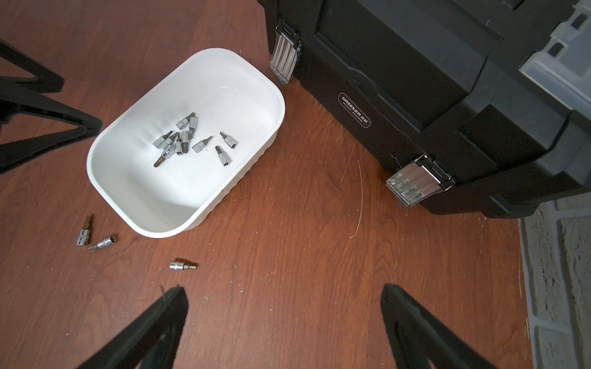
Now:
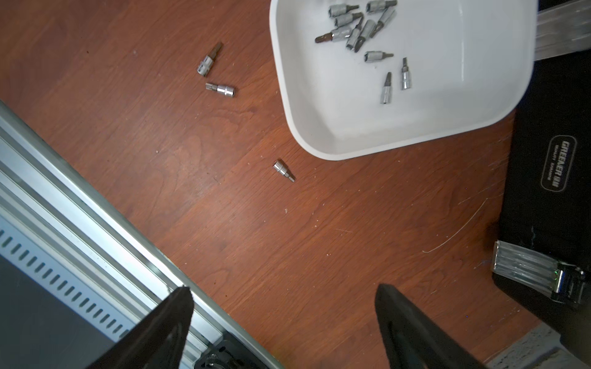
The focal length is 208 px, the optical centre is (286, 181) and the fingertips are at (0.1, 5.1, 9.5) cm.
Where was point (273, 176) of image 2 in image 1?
[178, 277]
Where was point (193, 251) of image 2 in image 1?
out of view
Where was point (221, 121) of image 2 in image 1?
[114, 266]
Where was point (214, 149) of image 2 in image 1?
[117, 293]
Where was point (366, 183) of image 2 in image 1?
[258, 222]
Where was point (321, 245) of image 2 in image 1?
[258, 305]
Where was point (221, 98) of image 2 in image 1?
[107, 249]
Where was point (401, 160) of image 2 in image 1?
[272, 186]
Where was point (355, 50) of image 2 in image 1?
[185, 152]
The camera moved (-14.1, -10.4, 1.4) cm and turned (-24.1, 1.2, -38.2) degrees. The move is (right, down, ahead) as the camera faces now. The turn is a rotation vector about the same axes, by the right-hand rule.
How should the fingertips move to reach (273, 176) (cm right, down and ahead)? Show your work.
Same point in image 1: (178, 277)
Lens distortion: small
Corrected for the turn = (178, 277) rotated by (24.1, -1.2, 38.2) degrees = (168, 105)
Parallax in x = 168 − 273 = -105 px
Pixels from centre = 168 − 286 = -118 px
Depth = (focal length × move right − pixels from centre × move ahead) ÷ parallax = (208 × (-14.1) − (-118) × 1.4) ÷ (-105) = (-2932.8 − (-165.2)) ÷ (-105) = -2767.6 ÷ (-105) = 26.4 cm
Right of the camera = (x − centre x) × depth ÷ focal length = (273 − 286) × 26.4 ÷ 208 = -1.6 cm
Down from the camera = (y − centre y) × depth ÷ focal length = (176 − 181) × 26.4 ÷ 208 = -0.6 cm
Offset = (right, down, depth) − fingertips = (-1.6, -0.6, 26.4) − (0.1, 5.1, 9.5) = (-1.7, -5.7, 16.9) cm
Between the fingers? no
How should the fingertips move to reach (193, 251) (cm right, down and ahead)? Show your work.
Same point in image 1: out of view, so can't triangulate
Depth ≈ 27.7 cm
Right of the camera ≈ -12.3 cm
Down from the camera ≈ 8.6 cm
Offset = (right, down, depth) − fingertips = (-12.3, 8.6, 27.7) − (0.1, 5.1, 9.5) = (-12.4, 3.5, 18.2) cm
Between the fingers? no
